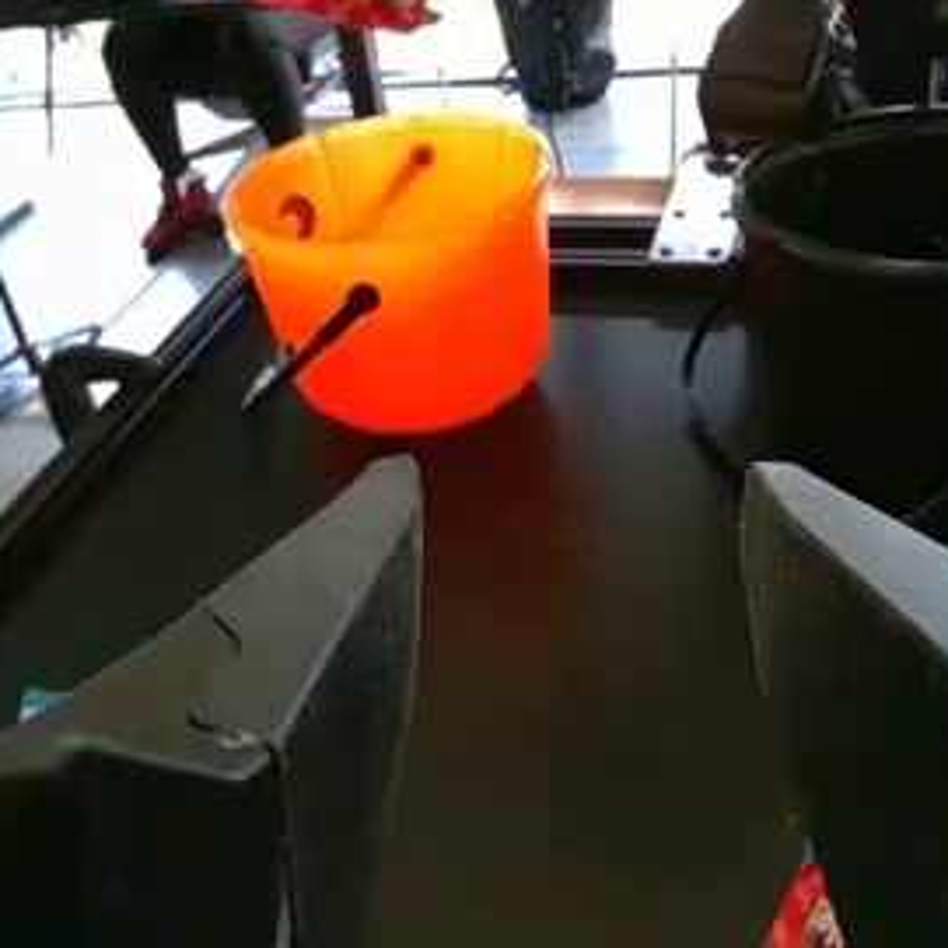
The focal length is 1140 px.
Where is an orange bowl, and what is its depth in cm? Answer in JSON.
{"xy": [393, 274], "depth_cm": 54.6}
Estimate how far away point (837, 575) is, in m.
0.080
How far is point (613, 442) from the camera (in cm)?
59.7
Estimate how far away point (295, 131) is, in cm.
259.1
